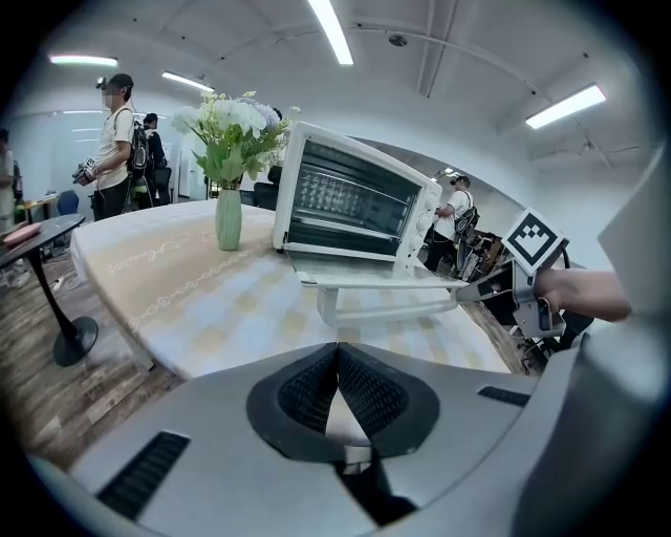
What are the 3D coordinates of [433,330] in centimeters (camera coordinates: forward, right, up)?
(24.7, 17.4, -11.3)

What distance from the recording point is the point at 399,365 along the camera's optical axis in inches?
2.92

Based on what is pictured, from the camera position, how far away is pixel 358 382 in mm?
80

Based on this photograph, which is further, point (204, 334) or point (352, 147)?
point (352, 147)

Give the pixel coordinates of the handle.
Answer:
[388, 309]

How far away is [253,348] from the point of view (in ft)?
0.494

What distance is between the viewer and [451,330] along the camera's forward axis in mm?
255

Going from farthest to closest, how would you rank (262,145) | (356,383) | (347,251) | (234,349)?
(347,251) > (262,145) > (234,349) > (356,383)

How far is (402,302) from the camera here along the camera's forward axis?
311mm

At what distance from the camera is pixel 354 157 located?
0.295 m

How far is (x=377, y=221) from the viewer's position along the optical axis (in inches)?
15.94

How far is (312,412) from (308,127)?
37.9cm

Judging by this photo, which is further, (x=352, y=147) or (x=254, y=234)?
(x=254, y=234)

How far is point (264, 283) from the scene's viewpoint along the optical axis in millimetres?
256

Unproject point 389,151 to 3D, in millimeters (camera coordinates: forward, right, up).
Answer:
(3225, 1291, 2820)

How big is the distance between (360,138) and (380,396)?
4240 mm

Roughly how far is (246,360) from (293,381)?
109 mm

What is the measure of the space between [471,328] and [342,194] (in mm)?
416
